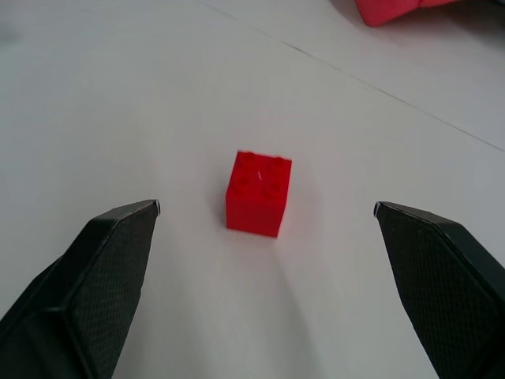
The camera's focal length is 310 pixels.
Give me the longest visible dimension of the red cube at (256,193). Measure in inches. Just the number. 1.7
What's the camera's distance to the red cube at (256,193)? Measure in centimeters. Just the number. 15.9
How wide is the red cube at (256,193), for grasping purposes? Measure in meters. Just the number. 0.030
